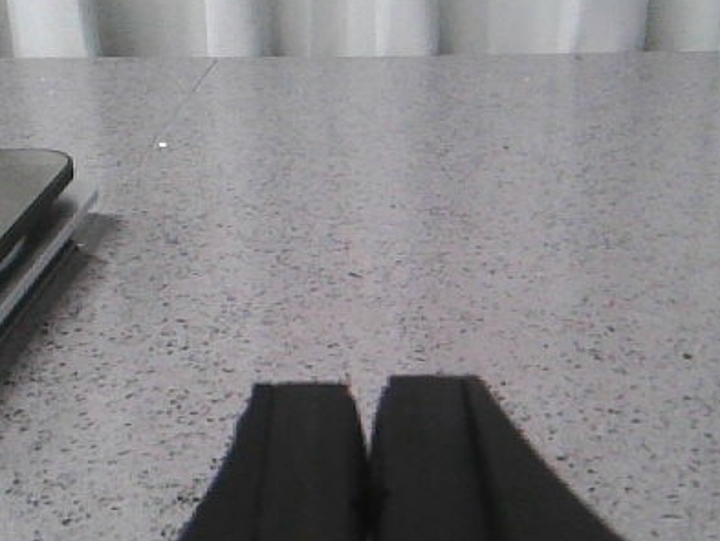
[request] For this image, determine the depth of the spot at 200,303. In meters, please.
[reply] 0.349
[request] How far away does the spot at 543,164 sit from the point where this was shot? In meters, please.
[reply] 0.478
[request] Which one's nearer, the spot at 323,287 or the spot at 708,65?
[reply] spot at 323,287
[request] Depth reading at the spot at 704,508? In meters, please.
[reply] 0.249
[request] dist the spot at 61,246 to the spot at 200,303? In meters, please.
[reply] 0.066
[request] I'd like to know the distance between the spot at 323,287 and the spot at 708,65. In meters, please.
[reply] 0.422
